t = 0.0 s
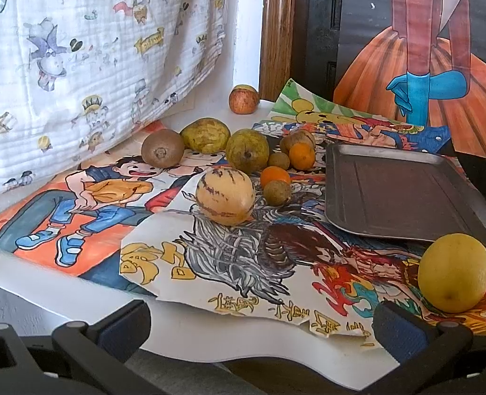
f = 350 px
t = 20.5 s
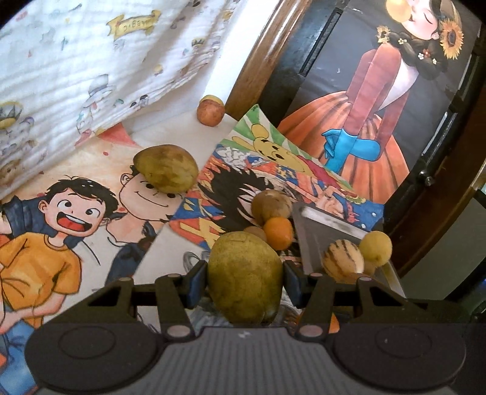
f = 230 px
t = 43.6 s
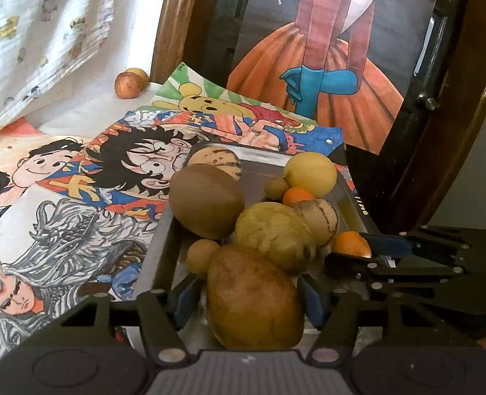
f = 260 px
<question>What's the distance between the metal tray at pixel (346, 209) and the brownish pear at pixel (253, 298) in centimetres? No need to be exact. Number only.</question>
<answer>21</answer>
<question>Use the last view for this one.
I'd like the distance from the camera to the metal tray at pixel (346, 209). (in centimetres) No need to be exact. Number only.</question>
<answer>29</answer>
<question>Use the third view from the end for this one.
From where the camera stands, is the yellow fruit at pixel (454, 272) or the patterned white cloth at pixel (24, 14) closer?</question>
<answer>yellow fruit</answer>
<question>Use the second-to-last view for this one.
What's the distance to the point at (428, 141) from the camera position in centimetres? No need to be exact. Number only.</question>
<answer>69</answer>
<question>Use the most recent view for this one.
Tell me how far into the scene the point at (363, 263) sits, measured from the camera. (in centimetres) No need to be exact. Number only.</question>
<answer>17</answer>
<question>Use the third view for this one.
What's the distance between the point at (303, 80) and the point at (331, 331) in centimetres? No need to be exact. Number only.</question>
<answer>83</answer>
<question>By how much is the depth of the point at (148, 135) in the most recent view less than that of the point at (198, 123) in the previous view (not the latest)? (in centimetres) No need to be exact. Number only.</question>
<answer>11</answer>
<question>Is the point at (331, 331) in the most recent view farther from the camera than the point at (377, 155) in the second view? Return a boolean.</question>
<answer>false</answer>
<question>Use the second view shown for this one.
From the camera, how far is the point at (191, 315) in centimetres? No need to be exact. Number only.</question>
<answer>14</answer>
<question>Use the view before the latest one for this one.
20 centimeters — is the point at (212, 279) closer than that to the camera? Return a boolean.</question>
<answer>true</answer>
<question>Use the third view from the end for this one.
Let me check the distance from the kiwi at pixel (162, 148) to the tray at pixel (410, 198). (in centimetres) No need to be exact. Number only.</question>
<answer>31</answer>
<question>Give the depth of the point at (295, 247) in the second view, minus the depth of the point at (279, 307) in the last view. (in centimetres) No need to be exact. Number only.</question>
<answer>16</answer>
